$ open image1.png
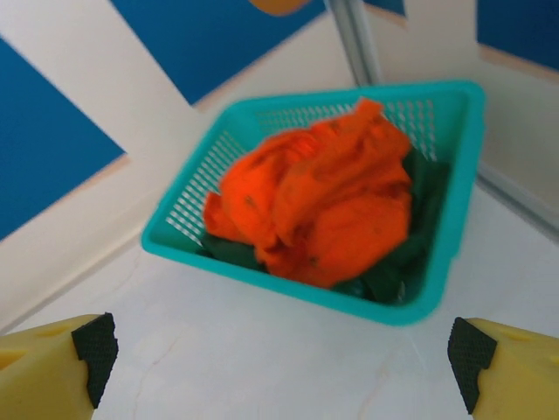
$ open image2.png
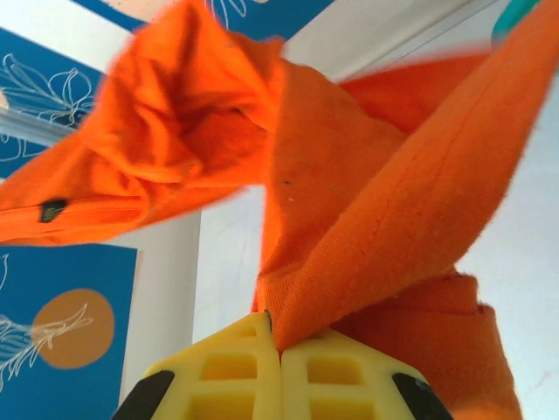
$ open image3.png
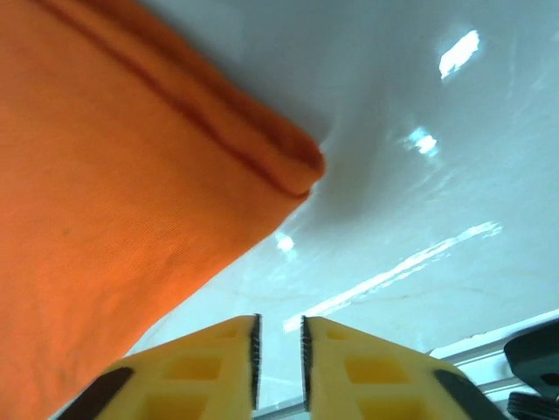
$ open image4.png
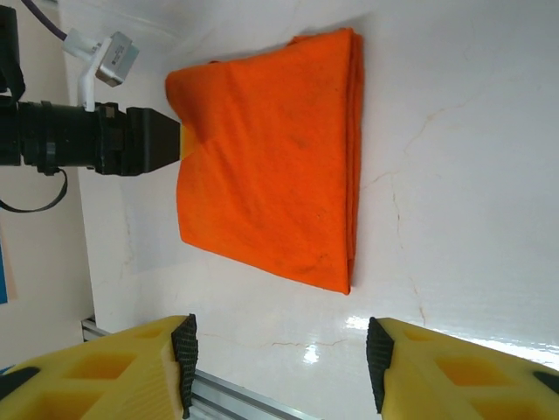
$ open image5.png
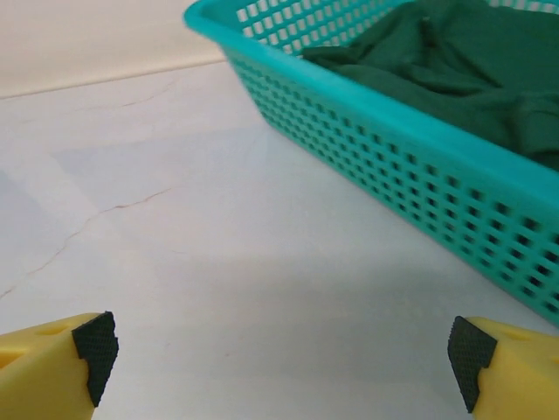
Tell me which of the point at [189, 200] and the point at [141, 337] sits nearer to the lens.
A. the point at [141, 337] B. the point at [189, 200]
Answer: A
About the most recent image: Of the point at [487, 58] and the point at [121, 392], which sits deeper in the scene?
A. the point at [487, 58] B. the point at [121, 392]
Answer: A
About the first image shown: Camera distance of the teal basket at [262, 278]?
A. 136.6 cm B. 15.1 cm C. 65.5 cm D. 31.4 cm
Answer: D
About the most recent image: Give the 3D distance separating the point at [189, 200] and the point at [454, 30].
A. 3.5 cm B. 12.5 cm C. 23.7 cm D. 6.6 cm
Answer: C
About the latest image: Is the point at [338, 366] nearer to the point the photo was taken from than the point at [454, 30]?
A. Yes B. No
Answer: A
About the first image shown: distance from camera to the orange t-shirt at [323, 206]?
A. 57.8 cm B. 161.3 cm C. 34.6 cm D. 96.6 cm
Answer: C
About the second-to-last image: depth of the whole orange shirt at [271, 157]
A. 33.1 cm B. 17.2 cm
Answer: A
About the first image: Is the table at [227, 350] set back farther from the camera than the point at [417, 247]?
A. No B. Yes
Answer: B
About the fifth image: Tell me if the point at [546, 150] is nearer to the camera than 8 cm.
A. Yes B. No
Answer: B
